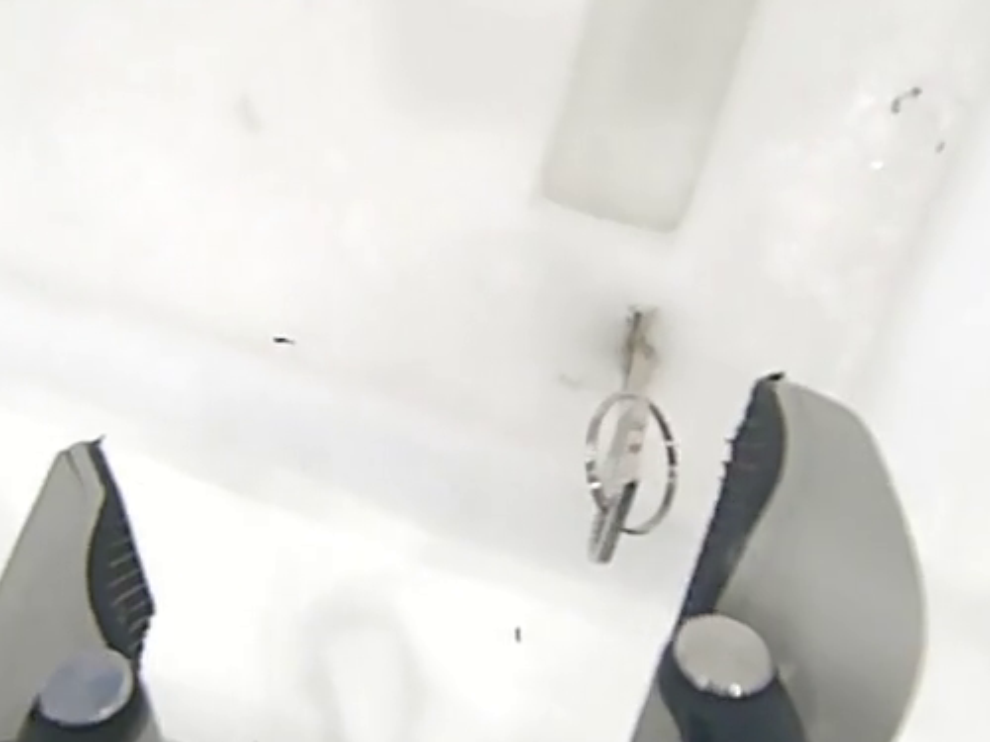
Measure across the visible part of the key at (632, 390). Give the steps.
Real size ≈ 3.9 cm
Edges: (632, 309), (632, 537)
Size in pixels = 537 − 309 = 228 px
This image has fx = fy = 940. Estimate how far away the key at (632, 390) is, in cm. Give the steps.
Depth = focal length × real size ÷ size in pixels = 940 × 3.9 ÷ 228 = 16.1 cm
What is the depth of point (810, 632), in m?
0.08
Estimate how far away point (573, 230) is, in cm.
15.2
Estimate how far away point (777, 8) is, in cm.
13.4
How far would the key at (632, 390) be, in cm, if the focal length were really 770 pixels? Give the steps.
Depth = focal length × real size ÷ size in pixels = 770 × 3.9 ÷ 228 = 13.2 cm
